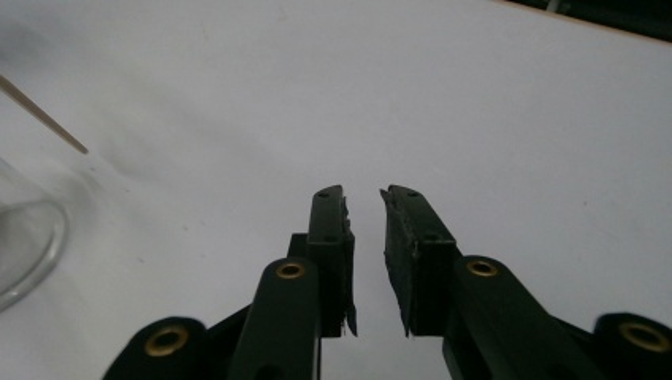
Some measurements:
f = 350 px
Between pixel (289, 290) and pixel (187, 43), which is nearer the lens? Tell me briefly.
Pixel (289, 290) is nearer.
Between pixel (595, 75) and pixel (183, 211), which is nearer the lens? Tell me briefly.
Pixel (183, 211) is nearer.
Between pixel (649, 222) and pixel (89, 170), which is nearer the lens? Tell me briefly.
Pixel (649, 222) is nearer.
camera to pixel (552, 203) distance pls
Use centimetres. Tell me briefly.
About 18.5 centimetres.
Taking depth into account, what's the distance between pixel (183, 211) and pixel (89, 170)? Use centimetres. Tell me briefly.
Somewhere around 8.1 centimetres.
Calculate the distance from pixel (649, 222) to pixel (187, 43). Use centimetres. Tell me briefly.
That's roughly 35.1 centimetres.
